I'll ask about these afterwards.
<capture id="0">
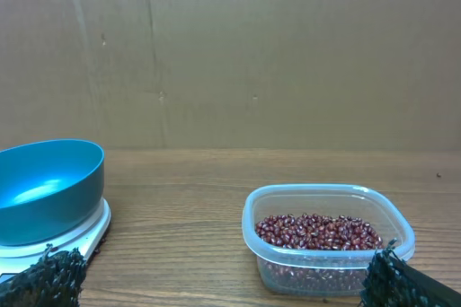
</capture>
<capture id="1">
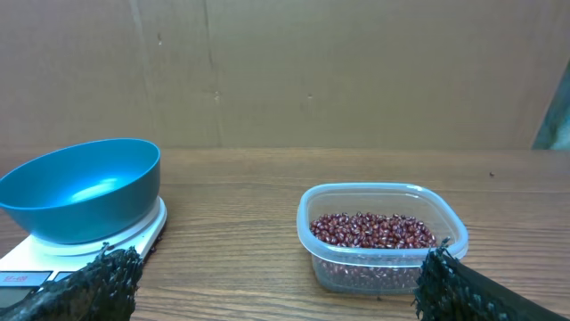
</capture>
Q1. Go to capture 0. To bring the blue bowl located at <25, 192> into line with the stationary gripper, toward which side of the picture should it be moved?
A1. Right

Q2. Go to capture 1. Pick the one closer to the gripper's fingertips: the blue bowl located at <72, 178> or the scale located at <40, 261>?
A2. The scale

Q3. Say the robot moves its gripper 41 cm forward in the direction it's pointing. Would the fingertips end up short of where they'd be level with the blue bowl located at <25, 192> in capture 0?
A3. No

